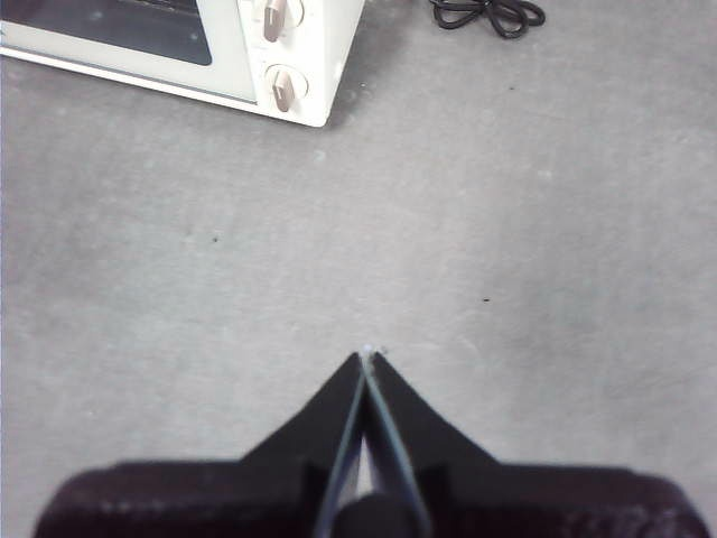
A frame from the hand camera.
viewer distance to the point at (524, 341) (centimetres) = 44.1
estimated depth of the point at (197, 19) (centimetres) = 38.9
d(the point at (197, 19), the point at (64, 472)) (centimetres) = 35.3
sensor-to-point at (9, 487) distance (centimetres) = 36.3
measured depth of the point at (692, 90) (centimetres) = 57.1
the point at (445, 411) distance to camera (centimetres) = 41.2
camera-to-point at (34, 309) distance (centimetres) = 41.4
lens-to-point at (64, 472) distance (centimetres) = 37.1
